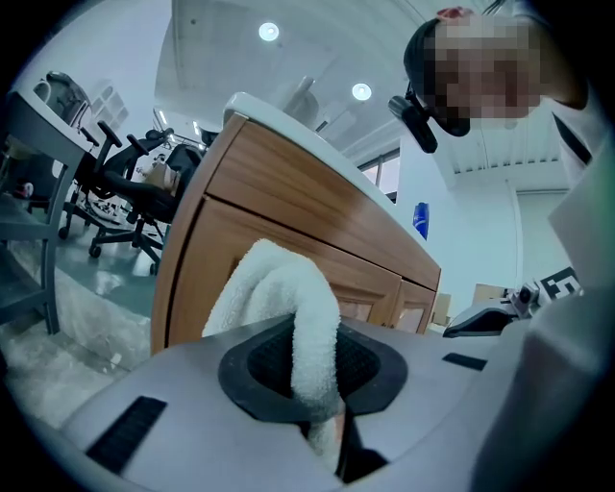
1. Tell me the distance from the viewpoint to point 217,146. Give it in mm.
Looks like 86 mm.
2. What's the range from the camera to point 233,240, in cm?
Roughly 9.9 cm from the viewpoint.
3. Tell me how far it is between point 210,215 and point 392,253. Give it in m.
0.222 m or so.
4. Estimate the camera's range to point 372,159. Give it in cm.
It's 484.3 cm away.
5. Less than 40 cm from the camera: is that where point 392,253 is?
yep
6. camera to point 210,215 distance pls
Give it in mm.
Roughly 90 mm from the viewpoint.
